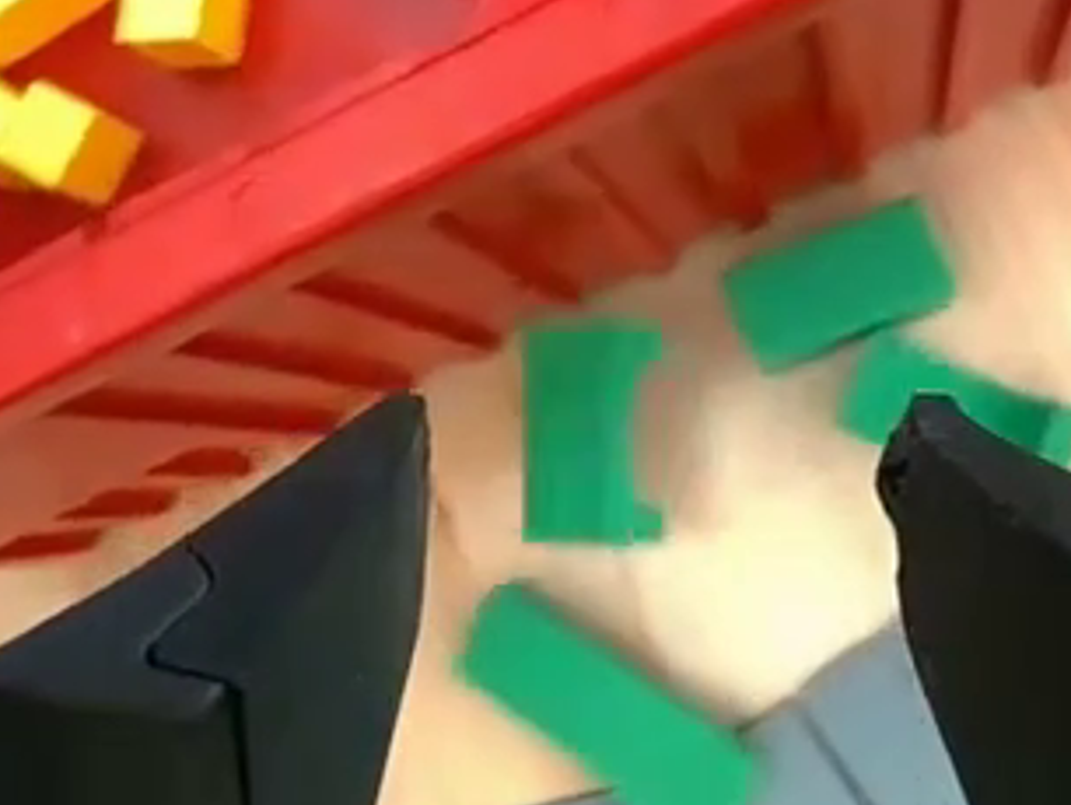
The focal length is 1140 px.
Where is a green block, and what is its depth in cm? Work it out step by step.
Pixel: (652, 747)
Endpoints: (575, 759), (635, 673)
Size in the image = sqrt((635 - 575)^2 + (759 - 673)^2) = 105 px
Real size ≈ 3.0 cm
Depth = focal length * real size / size in the image = 1140 * 3.0 / 105 = 32.6 cm
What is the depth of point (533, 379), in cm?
35.7
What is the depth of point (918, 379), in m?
0.330
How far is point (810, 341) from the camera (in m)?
0.335
